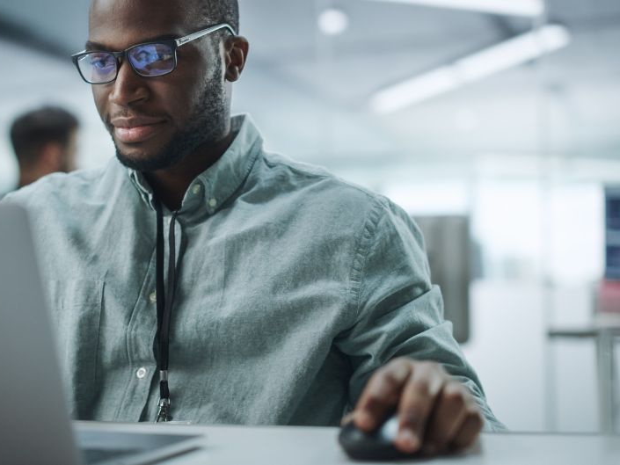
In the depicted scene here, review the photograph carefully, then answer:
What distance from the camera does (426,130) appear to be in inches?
149

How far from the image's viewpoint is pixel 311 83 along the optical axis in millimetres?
3727

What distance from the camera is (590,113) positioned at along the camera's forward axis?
11.9 ft

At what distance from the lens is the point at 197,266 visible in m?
1.23

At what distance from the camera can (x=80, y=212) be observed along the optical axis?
1364mm

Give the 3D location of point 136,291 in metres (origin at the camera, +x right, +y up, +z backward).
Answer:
(-0.28, -0.09, -1.25)

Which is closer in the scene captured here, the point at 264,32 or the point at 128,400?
the point at 128,400

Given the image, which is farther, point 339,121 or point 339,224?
point 339,121

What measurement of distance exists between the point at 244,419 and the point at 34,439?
661 millimetres

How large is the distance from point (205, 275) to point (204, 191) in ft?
0.49

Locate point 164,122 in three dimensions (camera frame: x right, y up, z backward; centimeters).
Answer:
(-25, 19, -134)

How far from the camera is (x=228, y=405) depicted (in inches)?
45.7

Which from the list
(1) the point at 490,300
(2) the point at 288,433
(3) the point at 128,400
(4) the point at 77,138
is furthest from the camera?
(1) the point at 490,300

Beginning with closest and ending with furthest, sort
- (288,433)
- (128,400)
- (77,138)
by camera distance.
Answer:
(288,433) < (128,400) < (77,138)

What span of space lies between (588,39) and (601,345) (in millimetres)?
1395

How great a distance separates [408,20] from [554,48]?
0.68 metres

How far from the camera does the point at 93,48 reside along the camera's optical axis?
1.35 meters

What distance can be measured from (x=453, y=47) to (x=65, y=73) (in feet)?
6.10

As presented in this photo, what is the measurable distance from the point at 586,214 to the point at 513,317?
0.60 m

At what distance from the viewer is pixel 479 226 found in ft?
12.1

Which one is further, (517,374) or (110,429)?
(517,374)

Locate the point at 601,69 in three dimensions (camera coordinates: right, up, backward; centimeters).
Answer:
(133, 74, -360)

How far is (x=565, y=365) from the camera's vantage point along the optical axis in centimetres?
379
